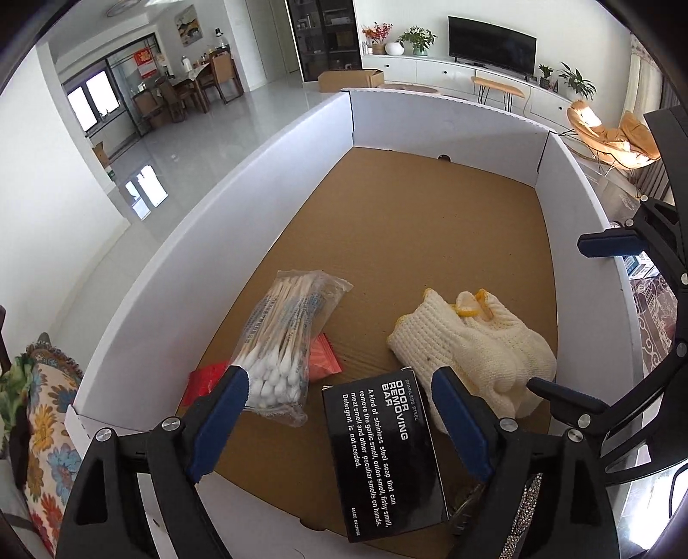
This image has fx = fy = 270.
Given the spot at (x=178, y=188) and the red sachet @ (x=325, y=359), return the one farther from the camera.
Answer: The spot at (x=178, y=188), it's more distant.
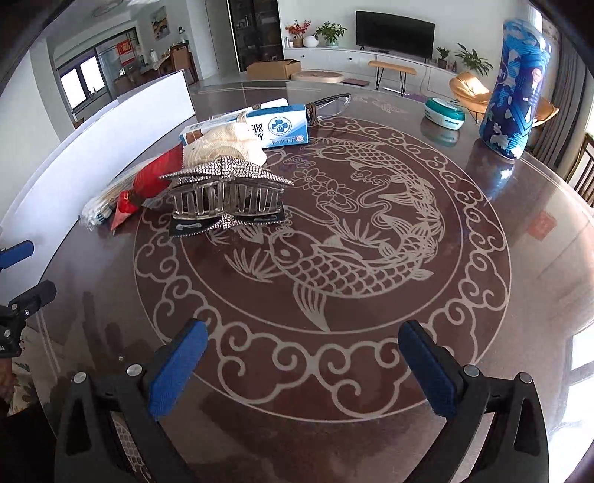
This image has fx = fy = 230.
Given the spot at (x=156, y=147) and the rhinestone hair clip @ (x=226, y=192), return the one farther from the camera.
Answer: The spot at (x=156, y=147), it's more distant.
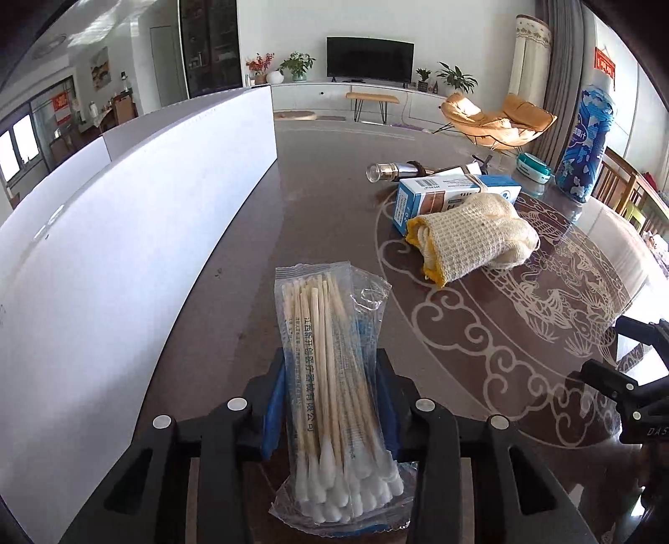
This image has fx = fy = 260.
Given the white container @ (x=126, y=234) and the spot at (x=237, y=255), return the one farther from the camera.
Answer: The spot at (x=237, y=255), it's more distant.
